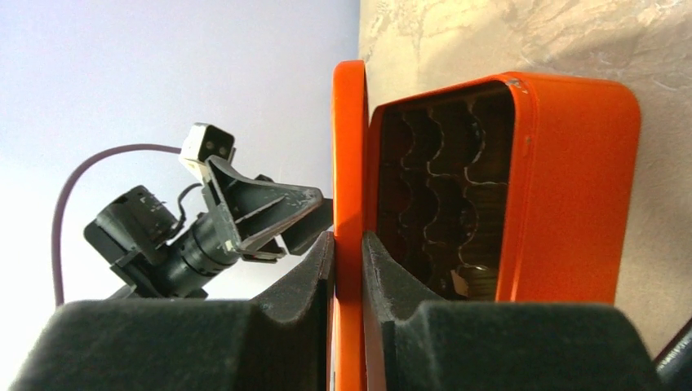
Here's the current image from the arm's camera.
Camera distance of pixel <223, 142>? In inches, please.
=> 15.0 in.
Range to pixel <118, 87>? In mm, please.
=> 533 mm.
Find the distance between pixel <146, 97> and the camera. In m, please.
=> 0.545 m.
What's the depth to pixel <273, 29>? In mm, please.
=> 573 mm.
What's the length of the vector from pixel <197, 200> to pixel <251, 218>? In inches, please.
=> 13.0 in.
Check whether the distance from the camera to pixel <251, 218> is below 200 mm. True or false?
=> False.
